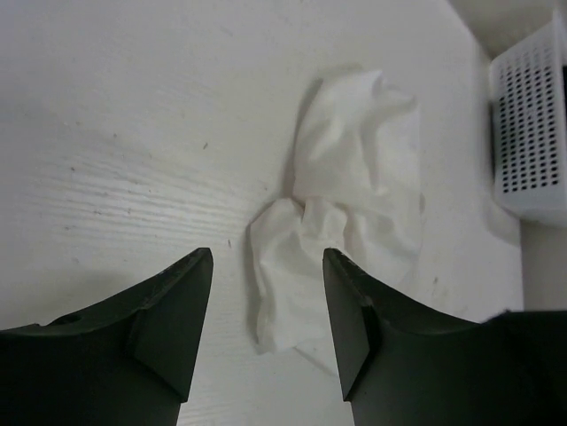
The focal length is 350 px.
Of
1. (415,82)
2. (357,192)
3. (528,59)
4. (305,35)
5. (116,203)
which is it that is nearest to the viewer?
(116,203)

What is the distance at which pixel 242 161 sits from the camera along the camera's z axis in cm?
24.1

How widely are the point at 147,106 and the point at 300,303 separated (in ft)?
0.55

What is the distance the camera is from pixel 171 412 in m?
0.10

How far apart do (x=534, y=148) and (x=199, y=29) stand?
1.790 ft

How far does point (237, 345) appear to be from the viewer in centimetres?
22.7

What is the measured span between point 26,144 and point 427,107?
1.420 feet

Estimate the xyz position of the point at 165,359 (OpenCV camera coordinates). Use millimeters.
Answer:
(-30, 38, 91)

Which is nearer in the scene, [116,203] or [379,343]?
[379,343]

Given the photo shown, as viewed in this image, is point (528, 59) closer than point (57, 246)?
No

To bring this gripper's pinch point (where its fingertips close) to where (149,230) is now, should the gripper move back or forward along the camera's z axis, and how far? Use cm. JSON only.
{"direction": "forward", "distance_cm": 4.5}

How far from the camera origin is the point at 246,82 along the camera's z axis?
0.25 metres

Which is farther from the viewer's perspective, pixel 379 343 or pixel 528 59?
pixel 528 59

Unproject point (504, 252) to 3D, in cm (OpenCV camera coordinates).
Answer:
(40.1, 6.1, 60.2)

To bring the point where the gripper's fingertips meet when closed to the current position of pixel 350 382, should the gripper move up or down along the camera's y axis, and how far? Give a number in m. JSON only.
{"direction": "down", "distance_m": 0.030}

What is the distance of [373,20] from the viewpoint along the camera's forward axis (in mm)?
373

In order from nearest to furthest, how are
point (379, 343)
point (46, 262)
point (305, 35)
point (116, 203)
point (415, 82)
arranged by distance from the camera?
point (379, 343)
point (46, 262)
point (116, 203)
point (305, 35)
point (415, 82)

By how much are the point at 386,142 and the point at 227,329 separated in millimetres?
213

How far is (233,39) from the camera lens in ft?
0.80

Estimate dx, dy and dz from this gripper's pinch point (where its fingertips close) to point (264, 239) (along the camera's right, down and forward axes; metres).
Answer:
(-0.004, -0.001, 0.098)

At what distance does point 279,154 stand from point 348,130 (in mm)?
80

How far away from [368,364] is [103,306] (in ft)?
0.21

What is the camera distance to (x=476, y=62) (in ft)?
1.92

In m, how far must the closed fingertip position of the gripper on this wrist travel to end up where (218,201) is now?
0.09

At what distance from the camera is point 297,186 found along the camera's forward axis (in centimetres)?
27.1

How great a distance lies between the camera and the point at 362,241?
27.7cm

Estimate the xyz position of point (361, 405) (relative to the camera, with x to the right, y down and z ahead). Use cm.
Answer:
(2.1, 4.7, 8.6)
